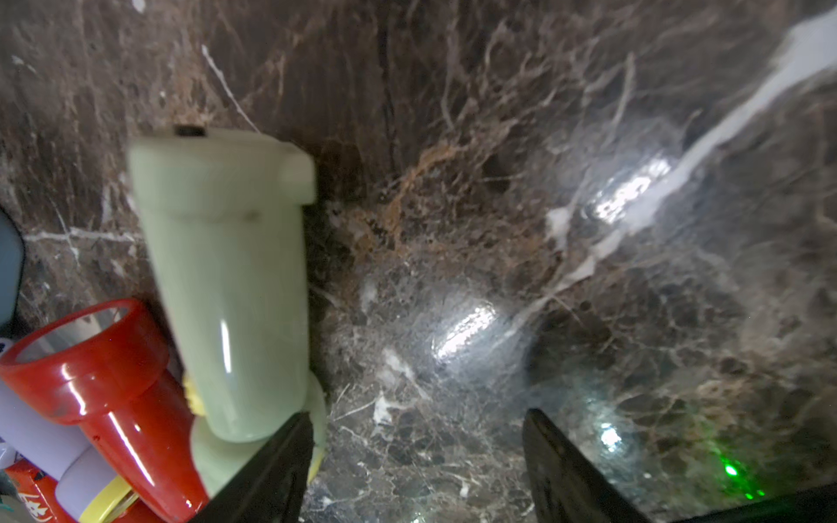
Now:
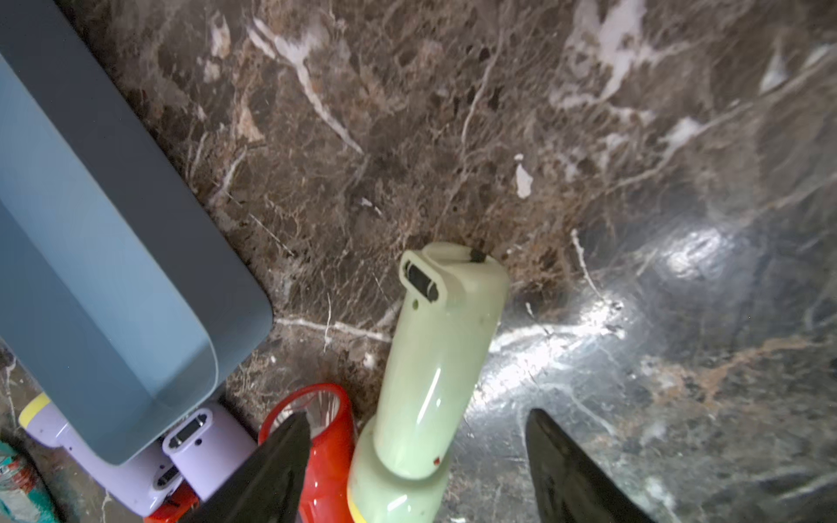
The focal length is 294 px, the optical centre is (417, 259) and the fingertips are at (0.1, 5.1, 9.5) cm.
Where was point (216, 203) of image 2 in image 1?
out of view
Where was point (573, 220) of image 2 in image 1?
[196, 32]
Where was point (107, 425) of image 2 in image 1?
out of view
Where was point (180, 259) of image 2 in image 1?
out of view
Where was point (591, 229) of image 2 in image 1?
[217, 40]
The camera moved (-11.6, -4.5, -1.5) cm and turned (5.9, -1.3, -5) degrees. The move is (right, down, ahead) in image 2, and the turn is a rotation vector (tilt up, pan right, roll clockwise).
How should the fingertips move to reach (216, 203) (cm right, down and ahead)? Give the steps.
In image 1: out of view, so can't triangulate
Depth by eye ≈ 16.2 cm
Right of the camera ≈ -11.1 cm
Down from the camera ≈ -2.9 cm
From the fingertips = (right, down, depth) − fingertips = (-11.1, -2.9, 16.2) − (0.1, 5.1, 9.5) = (-11.2, -8.0, 6.7) cm
Is that point where the fingertips would close? no
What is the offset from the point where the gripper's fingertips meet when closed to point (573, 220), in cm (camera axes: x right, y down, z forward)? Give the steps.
In image 1: (196, 32)
Lens distortion: small
Without the rotation = (196, 32) rotated by (-5.9, 1.3, 5) degrees = (239, 64)
Parallax in x = 239 − 573 = -334 px
Pixels from centre = 239 − 417 = -178 px
Depth = (focal length × move right − pixels from centre × move ahead) ÷ parallax = (294 × (-11.6) − (-178) × (-1.5)) ÷ (-334) = (-3410.4 − 267) ÷ (-334) = -3677.4 ÷ (-334) = 11.0 cm
Right of the camera = (x − centre x) × depth ÷ focal length = (573 − 417) × 11.0 ÷ 294 = 5.8 cm
Down from the camera = (y − centre y) × depth ÷ focal length = (220 − 259) × 11.0 ÷ 294 = -1.5 cm
From the fingertips = (right, down, depth) − fingertips = (5.8, -1.5, 11.0) − (0.1, 5.1, 9.5) = (5.7, -6.6, 1.5) cm
Is that point where the fingertips would close? no
